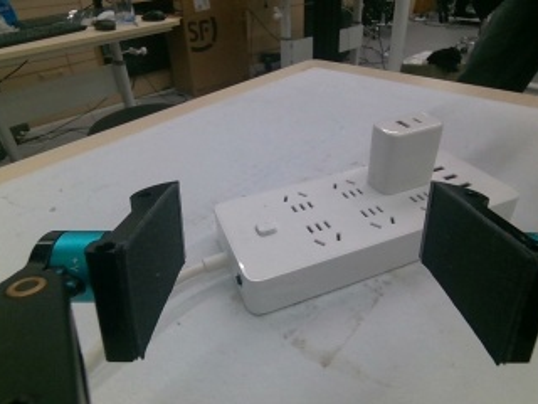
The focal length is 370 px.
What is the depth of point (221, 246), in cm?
26.4
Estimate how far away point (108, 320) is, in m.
0.073
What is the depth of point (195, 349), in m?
0.207
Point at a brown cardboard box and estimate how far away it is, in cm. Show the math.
Position in the image: (207, 41)
Edges: (170, 49), (246, 44)
Size in pixels = √((246 - 170)² + (49 - 44)²) = 76 px
True size ≈ 56.7 cm
Depth = focal length × true size / size in pixels = 370 × 56.7 / 76 = 276.0 cm
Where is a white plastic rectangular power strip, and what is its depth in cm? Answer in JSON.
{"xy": [313, 234], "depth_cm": 23.9}
